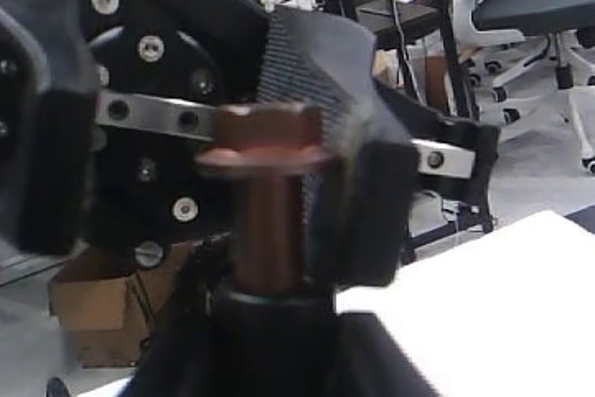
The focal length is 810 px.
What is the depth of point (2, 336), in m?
2.50
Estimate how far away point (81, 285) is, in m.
2.08
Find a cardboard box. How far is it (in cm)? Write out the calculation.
Location: (99, 292)
Opposite edges: (52, 310), (164, 306)
Apparent size = sqrt((164 - 52)**2 + (310 - 306)**2) = 112 px
Real size ~ 29.8 cm
Distance from the camera = focal length * real size / apparent size = 810 * 29.8 / 112 = 215.5 cm
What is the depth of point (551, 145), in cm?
271.3
